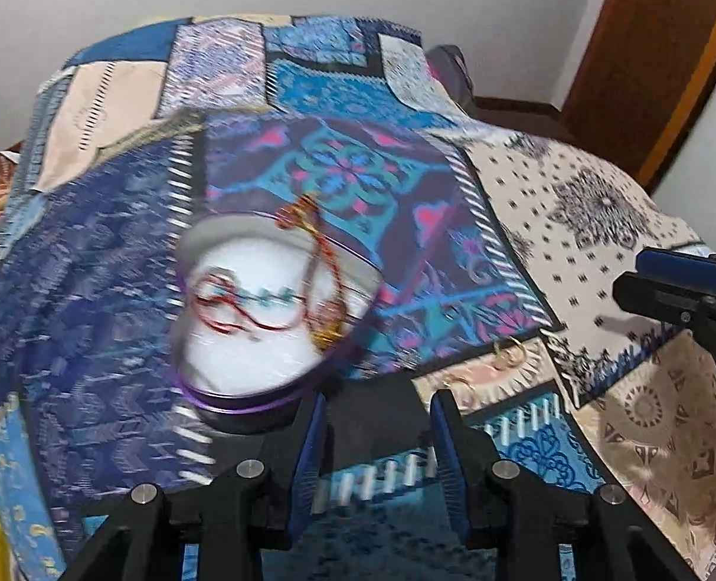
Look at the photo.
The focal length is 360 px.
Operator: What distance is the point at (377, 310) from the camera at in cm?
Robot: 19.9
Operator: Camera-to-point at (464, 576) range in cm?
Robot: 10.4
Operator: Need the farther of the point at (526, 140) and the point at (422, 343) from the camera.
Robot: point at (526, 140)
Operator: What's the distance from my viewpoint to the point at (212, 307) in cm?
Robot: 15.2
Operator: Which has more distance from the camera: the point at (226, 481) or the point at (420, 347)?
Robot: point at (420, 347)
